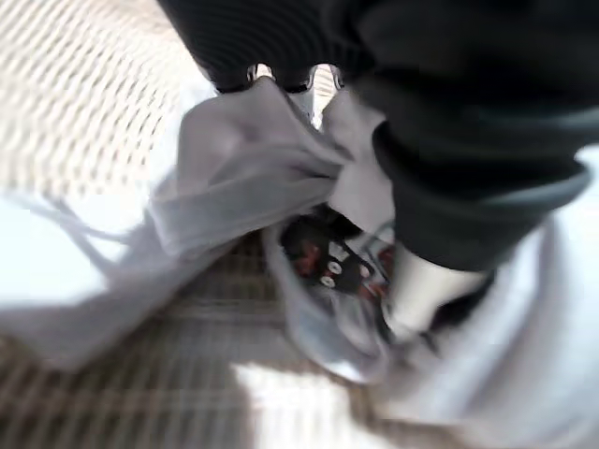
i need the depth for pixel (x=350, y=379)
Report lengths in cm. 12.6 cm
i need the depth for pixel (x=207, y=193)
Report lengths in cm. 11.3 cm
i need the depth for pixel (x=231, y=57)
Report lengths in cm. 7.8 cm
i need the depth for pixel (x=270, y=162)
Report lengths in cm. 10.9 cm
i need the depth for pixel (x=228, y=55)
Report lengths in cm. 7.7 cm
